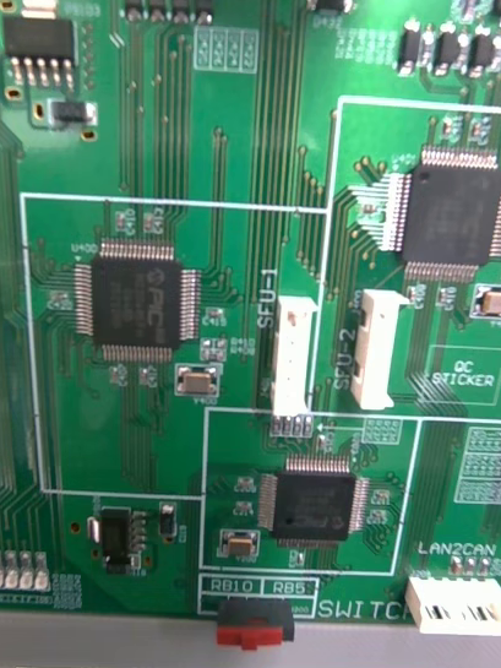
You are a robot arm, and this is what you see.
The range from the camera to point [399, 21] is 49 mm.
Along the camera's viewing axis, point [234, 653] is 68 mm out.
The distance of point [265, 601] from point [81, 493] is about 29 mm.
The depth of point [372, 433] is 60 mm.
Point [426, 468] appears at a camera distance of 62 mm.
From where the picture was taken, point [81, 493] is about 61 mm away.
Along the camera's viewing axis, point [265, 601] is 65 mm out.
